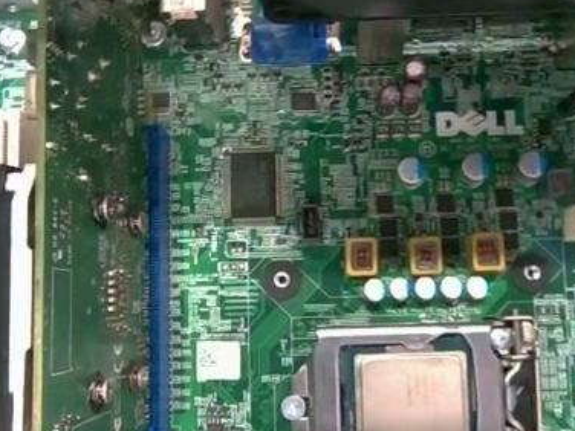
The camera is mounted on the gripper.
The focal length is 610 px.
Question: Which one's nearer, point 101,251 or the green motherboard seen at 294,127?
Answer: Pretty sure it's point 101,251.

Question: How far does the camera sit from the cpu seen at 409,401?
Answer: 16.8 cm or so.

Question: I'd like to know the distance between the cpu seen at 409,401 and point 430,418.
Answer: 0.8 cm

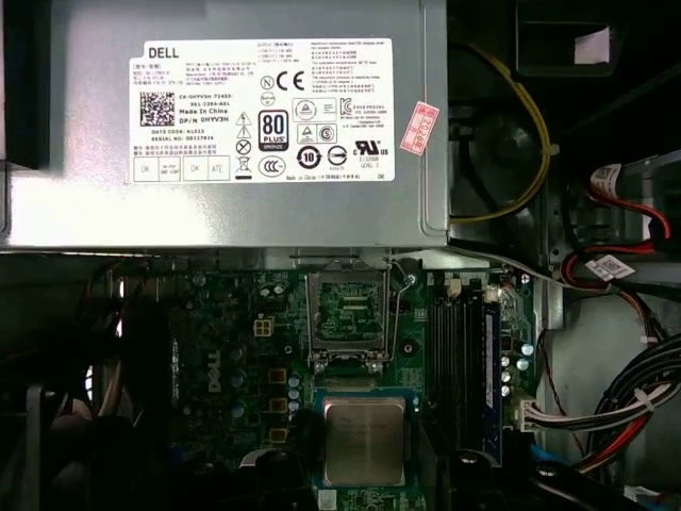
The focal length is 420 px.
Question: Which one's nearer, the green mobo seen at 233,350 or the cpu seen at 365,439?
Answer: Pretty sure it's the cpu.

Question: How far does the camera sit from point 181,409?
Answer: 26.2 cm or so.

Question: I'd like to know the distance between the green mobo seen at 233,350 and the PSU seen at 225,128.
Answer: 16.9 cm

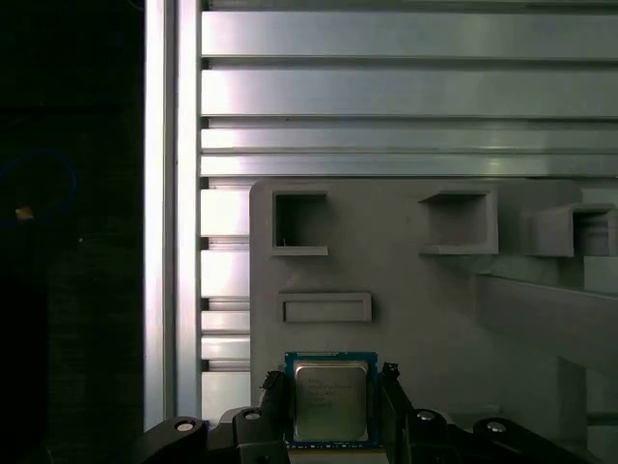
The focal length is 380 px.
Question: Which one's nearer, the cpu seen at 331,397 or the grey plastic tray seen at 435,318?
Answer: Pretty sure it's the cpu.

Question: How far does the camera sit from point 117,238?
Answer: 109.1 cm or so.

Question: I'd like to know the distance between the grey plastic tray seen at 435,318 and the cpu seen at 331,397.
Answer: 13.0 cm

